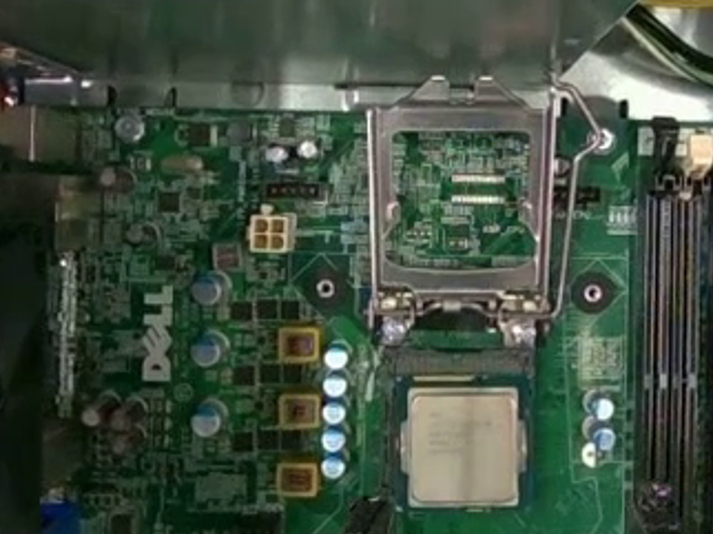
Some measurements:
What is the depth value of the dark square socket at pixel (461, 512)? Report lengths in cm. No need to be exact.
25 cm

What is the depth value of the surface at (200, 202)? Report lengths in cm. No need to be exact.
25 cm

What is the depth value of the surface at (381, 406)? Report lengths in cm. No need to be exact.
25 cm

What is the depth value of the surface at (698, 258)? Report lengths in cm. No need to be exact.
24 cm

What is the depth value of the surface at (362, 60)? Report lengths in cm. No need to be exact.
21 cm

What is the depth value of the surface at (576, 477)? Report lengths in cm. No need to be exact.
25 cm

